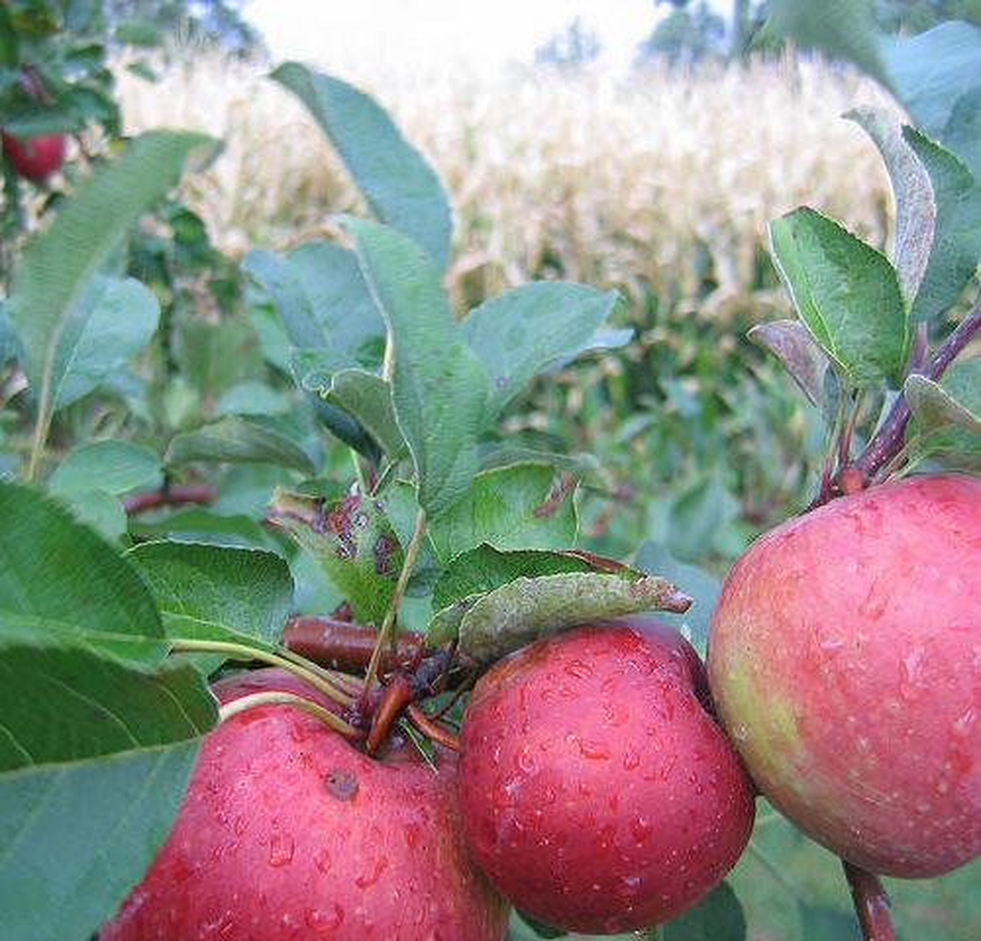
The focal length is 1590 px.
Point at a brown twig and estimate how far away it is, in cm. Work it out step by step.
Location: (344, 643)
Opposite edges: (281, 636), (420, 653)
Size in the image = √((420 − 281)² + (653 − 636)²) = 140 px
Physical size ≈ 3.8 cm
Distance from the camera = focal length × physical size ÷ size in the image = 1590 × 3.8 ÷ 140 = 43.2 cm
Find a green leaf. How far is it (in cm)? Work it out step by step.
Location: (426, 363)
Opposite edges: (383, 226), (458, 496)
Size in the image = √((458 − 383)² + (496 − 226)²) = 280 px
Physical size ≈ 6.3 cm
Distance from the camera = focal length × physical size ÷ size in the image = 1590 × 6.3 ÷ 280 = 35.8 cm
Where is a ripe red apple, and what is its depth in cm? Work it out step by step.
Location: (603, 779)
Opposite edges: (567, 630), (634, 928)
Size in the image = √((634 − 567)² + (928 − 630)²) = 305 px
Physical size ≈ 6.9 cm
Distance from the camera = focal length × physical size ÷ size in the image = 1590 × 6.9 ÷ 305 = 36.0 cm
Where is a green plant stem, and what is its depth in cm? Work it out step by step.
Location: (395, 600)
Opposite edges: (363, 694), (424, 510)
Size in the image = √((424 − 363)² + (694 − 510)²) = 194 px
Physical size ≈ 4.6 cm
Distance from the camera = focal length × physical size ÷ size in the image = 1590 × 4.6 ÷ 194 = 37.7 cm
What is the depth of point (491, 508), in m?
0.415
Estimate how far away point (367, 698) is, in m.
0.384
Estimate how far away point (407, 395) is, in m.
0.358
